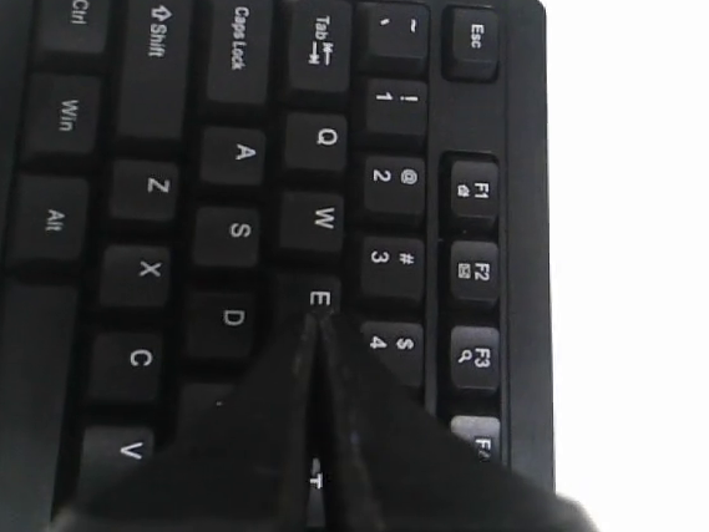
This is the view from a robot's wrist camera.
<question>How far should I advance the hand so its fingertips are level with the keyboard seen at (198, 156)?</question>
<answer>3.6 centimeters</answer>
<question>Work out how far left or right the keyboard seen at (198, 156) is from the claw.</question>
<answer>Left by 2.6 centimeters</answer>
